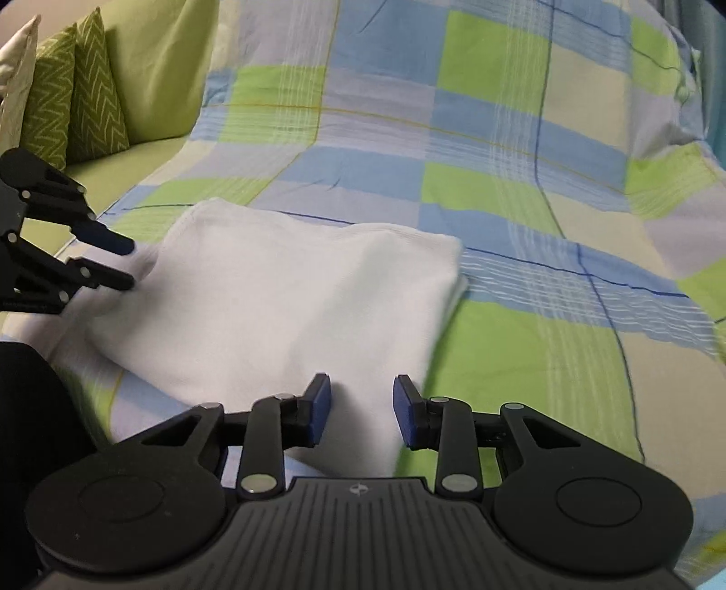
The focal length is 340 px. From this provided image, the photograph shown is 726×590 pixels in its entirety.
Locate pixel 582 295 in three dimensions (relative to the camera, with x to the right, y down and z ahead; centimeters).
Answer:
(19.6, -1.7, 26.1)

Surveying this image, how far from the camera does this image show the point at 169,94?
1.755 ft

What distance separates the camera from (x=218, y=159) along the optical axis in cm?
44.9

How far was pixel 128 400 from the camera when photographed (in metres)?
0.170

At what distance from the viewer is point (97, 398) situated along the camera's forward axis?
16.7cm

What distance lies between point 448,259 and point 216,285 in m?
0.157

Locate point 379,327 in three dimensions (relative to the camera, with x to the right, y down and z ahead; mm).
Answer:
(8, 7, 181)

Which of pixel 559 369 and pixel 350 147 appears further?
pixel 350 147

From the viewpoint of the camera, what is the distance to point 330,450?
0.134 m

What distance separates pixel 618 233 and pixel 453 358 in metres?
0.371

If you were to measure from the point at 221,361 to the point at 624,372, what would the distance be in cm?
27.3

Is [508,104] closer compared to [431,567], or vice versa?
[431,567]

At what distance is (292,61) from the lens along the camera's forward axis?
440mm

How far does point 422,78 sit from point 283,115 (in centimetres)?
23.7

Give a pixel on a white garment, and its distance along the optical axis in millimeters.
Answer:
[281,299], 199 millimeters

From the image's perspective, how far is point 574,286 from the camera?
0.885 ft

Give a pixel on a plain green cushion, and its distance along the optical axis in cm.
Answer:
[158, 68], 48.3 cm

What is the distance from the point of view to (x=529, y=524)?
0.045 meters

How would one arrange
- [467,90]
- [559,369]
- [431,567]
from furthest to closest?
1. [467,90]
2. [559,369]
3. [431,567]
